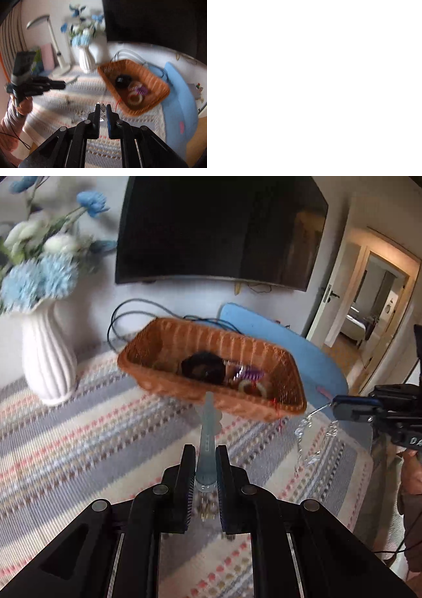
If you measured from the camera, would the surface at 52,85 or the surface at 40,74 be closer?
The surface at 52,85.

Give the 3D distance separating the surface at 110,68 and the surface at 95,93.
5.9 in.

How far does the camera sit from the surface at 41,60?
25.3 in.

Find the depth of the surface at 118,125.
3.0 in.

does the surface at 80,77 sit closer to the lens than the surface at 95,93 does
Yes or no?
No.

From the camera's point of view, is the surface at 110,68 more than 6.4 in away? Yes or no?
Yes.

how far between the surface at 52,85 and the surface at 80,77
10.9 in.

